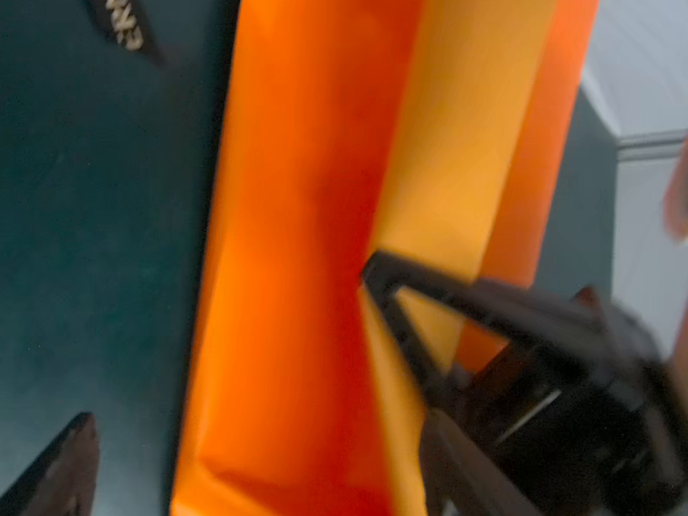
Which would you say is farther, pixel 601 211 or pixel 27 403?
pixel 601 211

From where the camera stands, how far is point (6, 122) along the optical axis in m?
0.140

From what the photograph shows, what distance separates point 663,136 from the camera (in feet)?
2.429

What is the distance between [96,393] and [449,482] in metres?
0.146

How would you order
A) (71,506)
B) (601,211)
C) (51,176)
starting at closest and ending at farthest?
(71,506) → (51,176) → (601,211)

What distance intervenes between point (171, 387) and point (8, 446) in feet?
0.216

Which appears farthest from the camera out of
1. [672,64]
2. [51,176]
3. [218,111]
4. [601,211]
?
[601,211]

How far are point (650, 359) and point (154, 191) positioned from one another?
193 mm

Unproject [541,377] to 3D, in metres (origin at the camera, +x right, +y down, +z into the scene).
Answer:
(0.061, 0.034, 0.163)

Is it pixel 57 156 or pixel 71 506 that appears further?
pixel 57 156

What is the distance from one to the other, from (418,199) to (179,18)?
13.7 centimetres

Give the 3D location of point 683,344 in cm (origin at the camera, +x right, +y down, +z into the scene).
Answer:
(10.5, 2.4, 16.8)

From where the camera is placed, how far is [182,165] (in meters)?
0.196

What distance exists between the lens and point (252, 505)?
222 mm

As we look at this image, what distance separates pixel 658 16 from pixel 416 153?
51.4 centimetres

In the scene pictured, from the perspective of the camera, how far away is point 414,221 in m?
0.177

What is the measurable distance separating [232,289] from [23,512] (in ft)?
0.488

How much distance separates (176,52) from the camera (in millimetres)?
190

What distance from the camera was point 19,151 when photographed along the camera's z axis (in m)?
0.144

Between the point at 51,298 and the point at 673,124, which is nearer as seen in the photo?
the point at 51,298

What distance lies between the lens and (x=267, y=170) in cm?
22.2

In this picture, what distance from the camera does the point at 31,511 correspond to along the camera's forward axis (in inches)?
2.59

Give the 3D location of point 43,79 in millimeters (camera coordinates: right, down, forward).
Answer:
(-118, -65, 148)
